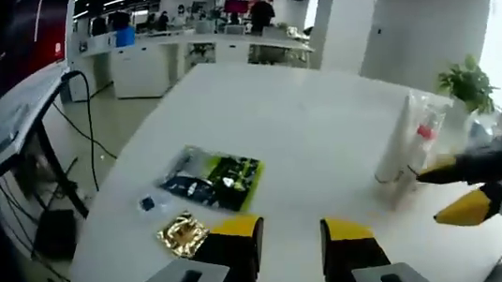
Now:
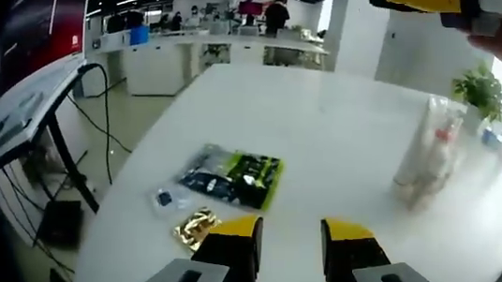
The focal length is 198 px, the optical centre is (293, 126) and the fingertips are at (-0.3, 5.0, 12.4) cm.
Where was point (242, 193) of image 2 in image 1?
[221, 196]
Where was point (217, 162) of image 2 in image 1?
[198, 165]
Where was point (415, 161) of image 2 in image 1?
[396, 158]
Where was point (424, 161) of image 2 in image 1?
[406, 158]
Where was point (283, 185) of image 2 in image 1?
[262, 186]
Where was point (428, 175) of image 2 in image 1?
[411, 172]
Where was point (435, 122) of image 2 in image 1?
[415, 119]
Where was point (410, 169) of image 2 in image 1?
[391, 166]
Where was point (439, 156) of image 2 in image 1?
[422, 153]
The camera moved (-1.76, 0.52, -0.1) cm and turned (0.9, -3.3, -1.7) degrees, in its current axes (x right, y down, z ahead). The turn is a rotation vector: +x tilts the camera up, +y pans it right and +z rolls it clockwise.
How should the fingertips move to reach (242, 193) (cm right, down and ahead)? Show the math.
Same point in image 1: (221, 196)
Lens distortion: too large to triangulate
Depth by eye ≈ 27.2 cm
Right of the camera ≈ -7.4 cm
Down from the camera ≈ 9.8 cm
From the fingertips = (right, down, depth) - fingertips = (-7.4, 9.8, 27.2) - (-0.3, 5.0, 12.4) = (-7.1, 4.8, 14.8) cm
Between the fingers? no
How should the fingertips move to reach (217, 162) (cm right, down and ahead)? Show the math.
Same point in image 1: (198, 165)
Lens distortion: too large to triangulate
Depth by eye ≈ 32.2 cm
Right of the camera ≈ -13.1 cm
Down from the camera ≈ 6.2 cm
From the fingertips = (right, down, depth) - fingertips = (-13.1, 6.2, 32.2) - (-0.3, 5.0, 12.4) = (-12.8, 1.2, 19.8) cm
Between the fingers? no
